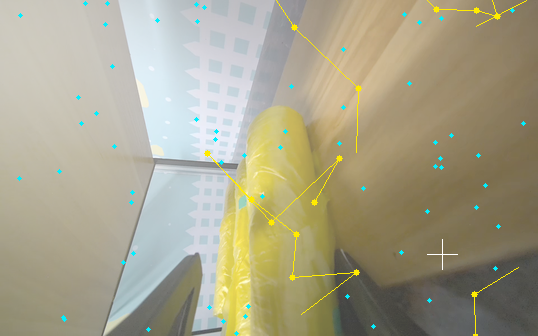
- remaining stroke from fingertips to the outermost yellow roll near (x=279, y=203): 0.01 meters
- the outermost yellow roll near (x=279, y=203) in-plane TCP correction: 0.01 meters to the right, 0.03 meters up
